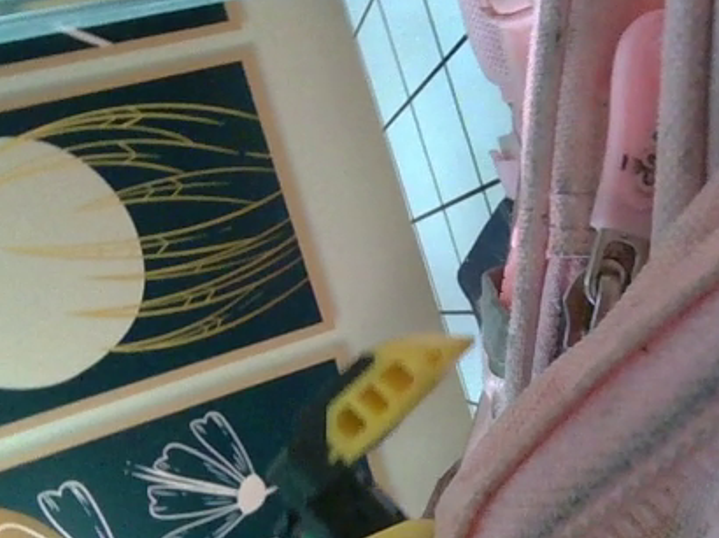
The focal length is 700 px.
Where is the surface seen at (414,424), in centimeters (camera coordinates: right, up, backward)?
(6.6, -18.3, -80.1)

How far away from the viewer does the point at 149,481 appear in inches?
29.55

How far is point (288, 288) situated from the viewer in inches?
31.09

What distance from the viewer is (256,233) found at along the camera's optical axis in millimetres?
788

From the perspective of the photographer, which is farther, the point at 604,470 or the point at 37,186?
the point at 37,186

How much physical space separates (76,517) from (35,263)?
267 mm

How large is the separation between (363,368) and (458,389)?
22.75 inches

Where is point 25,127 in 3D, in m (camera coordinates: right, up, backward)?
(-0.344, 0.146, -0.758)

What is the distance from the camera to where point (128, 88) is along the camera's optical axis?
77.7cm

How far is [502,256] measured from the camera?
505 mm

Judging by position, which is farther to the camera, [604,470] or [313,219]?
[313,219]

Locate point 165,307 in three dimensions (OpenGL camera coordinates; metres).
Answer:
(-0.207, -0.042, -0.769)

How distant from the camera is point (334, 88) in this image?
2.650 feet

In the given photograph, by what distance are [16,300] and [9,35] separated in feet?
0.90

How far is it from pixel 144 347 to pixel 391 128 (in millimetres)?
350

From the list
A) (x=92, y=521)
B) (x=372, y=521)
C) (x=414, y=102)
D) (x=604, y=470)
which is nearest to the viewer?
(x=604, y=470)

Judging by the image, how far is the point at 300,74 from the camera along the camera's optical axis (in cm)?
80.5

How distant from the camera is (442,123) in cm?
56.7

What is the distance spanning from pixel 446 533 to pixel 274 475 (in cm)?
19.2

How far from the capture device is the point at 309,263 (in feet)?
2.60

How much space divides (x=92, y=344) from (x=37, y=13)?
1.132 ft

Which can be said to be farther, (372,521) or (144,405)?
(144,405)

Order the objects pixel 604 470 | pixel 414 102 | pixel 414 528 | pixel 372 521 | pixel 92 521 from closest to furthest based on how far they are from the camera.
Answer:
pixel 604 470, pixel 414 528, pixel 372 521, pixel 414 102, pixel 92 521
